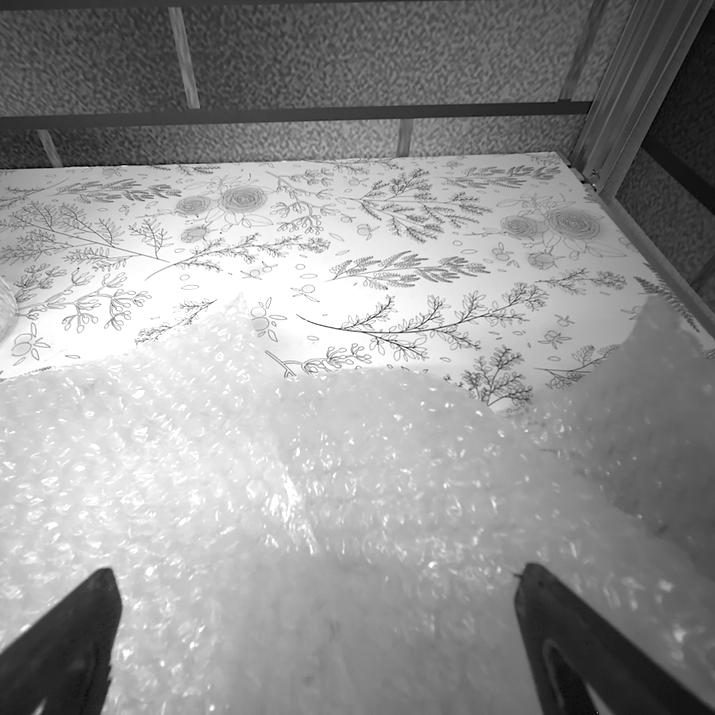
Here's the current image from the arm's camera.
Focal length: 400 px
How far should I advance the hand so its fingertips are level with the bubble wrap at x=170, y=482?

7.6 cm

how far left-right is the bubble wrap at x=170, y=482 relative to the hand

left: 6.6 cm

